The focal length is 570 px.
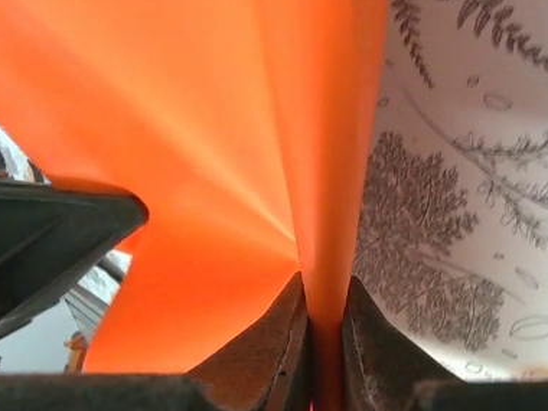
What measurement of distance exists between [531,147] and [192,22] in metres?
0.107

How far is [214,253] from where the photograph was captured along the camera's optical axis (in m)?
0.230

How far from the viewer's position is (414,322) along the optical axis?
23.3 cm

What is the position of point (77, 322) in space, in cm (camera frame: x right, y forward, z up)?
(-28.8, 86.2, -17.2)

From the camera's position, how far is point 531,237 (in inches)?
6.59

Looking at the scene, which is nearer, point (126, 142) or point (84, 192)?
point (126, 142)

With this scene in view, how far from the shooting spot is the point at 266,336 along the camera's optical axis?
9.9 centimetres

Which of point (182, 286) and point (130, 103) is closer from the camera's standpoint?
point (130, 103)

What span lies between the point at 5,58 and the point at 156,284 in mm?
105

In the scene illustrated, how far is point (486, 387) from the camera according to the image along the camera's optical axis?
36 millimetres

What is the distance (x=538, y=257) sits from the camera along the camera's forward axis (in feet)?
0.554

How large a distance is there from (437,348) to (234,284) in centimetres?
8.8

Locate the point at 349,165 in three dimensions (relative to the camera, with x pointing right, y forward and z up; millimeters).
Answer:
(17, 124, 9)

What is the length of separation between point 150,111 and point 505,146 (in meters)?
0.122

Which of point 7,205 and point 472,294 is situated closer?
point 472,294

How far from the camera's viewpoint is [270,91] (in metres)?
0.161

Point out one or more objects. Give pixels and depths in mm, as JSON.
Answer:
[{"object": "paper", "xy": [157, 42], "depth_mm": 189}]

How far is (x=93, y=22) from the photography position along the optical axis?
19.7 centimetres
